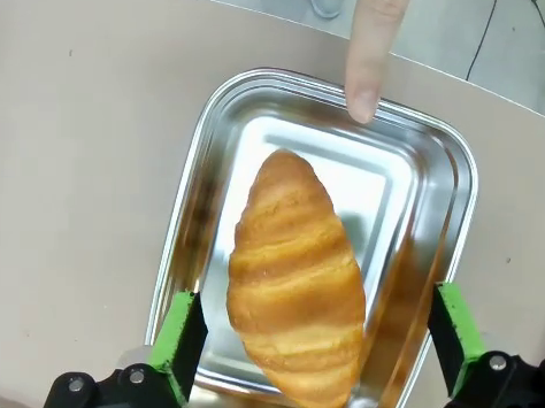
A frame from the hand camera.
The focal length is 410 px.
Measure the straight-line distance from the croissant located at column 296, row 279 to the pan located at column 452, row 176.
89 mm
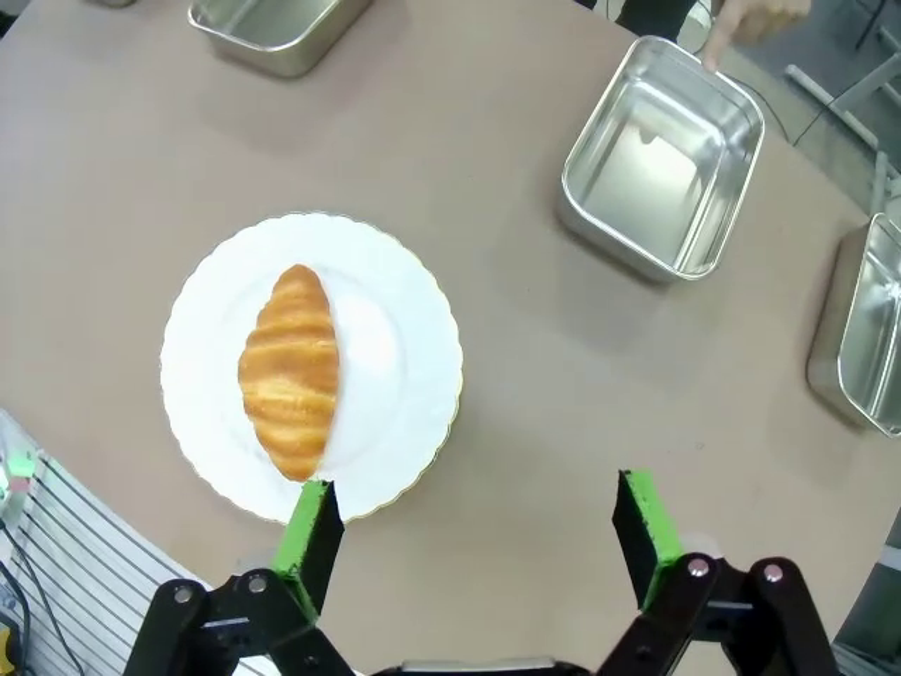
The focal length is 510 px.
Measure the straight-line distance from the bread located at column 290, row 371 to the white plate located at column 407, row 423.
89 mm
